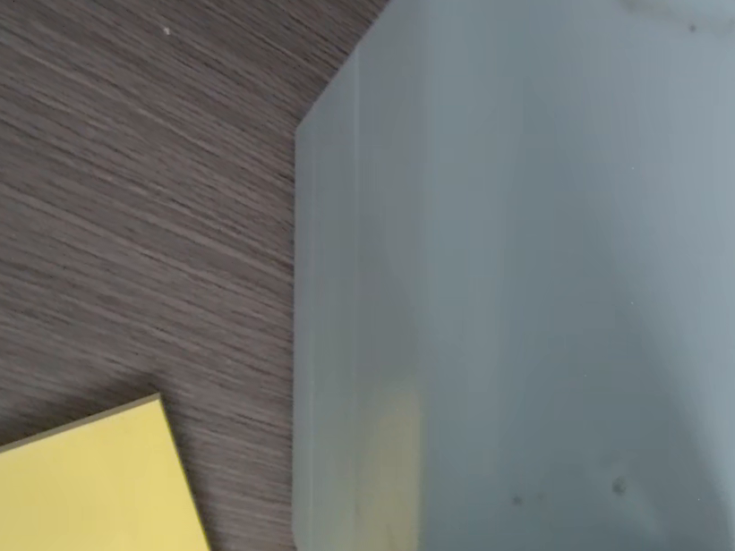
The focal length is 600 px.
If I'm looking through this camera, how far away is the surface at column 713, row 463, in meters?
0.079
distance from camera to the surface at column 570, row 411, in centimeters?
7.4
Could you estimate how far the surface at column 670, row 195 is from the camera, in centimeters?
7.8
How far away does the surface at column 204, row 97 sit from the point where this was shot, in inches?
8.9
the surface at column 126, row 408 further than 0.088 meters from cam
yes
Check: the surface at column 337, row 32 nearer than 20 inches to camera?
yes
